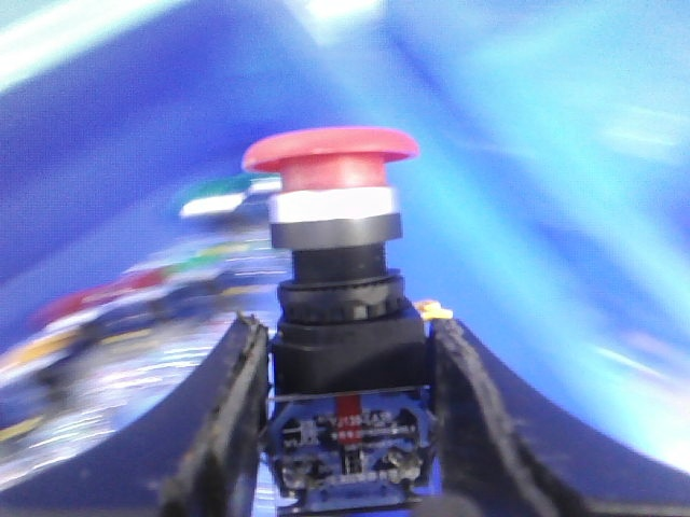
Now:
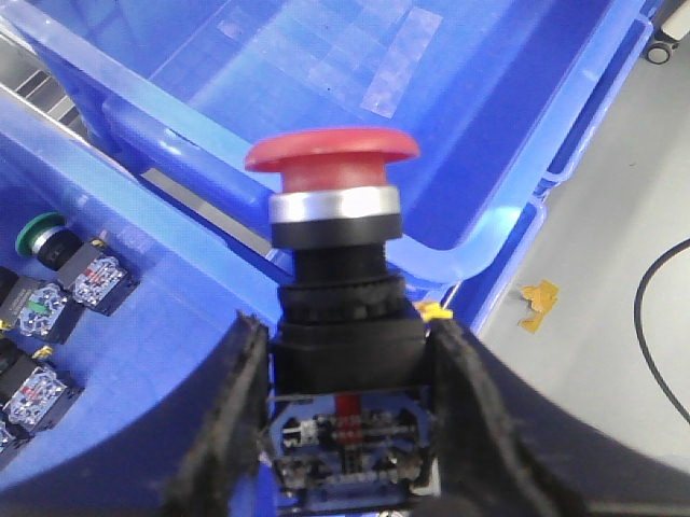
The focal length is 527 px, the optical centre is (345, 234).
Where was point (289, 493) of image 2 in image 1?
moved
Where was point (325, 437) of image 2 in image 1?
moved
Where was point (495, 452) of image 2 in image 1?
on the gripper
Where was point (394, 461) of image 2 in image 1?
moved
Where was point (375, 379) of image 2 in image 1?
moved
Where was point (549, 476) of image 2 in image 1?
on the gripper
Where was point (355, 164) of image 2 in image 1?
moved
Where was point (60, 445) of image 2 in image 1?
hidden
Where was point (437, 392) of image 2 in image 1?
on the gripper
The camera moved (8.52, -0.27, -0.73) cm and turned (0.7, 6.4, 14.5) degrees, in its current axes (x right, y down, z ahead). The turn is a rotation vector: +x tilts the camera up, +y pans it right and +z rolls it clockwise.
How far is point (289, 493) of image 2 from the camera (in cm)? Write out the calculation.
Match in image 1: it moved, so can't triangulate
Depth ≈ 10.7 cm
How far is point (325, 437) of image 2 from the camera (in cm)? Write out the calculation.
Match in image 1: it moved, so can't triangulate
Depth ≈ 10.6 cm
